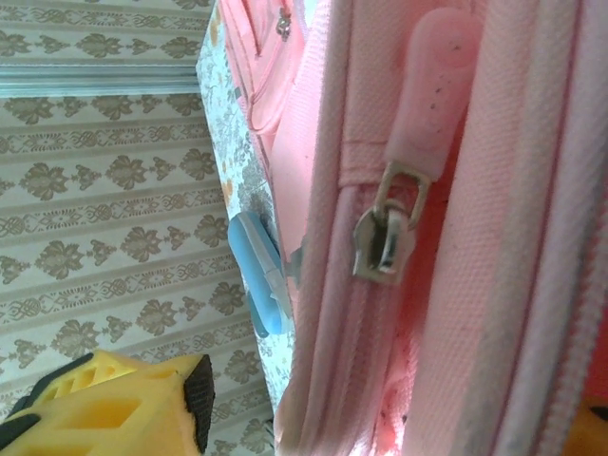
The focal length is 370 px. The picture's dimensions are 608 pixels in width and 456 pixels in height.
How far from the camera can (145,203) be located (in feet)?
2.344

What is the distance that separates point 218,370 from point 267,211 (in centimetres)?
39.0

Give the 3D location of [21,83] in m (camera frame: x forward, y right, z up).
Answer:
(0.635, -0.494, 0.250)

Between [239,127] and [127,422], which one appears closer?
[127,422]

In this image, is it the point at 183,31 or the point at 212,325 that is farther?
the point at 212,325

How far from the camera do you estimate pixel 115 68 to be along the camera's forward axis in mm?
691

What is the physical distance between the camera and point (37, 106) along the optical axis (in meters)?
0.657

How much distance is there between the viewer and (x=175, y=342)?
0.701 metres

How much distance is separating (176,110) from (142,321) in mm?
425

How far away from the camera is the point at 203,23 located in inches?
24.86

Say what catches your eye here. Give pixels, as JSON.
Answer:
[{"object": "zip slider", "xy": [382, 242]}]

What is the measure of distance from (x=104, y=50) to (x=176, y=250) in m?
0.377

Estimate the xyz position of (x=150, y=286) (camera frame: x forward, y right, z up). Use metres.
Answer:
(0.697, -0.295, -0.111)

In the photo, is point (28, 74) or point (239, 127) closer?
point (239, 127)

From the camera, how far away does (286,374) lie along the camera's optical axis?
57.0cm

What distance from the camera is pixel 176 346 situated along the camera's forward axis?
27.58 inches

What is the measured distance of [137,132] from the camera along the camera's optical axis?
28.54 inches

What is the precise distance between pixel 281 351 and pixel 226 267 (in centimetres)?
25.5
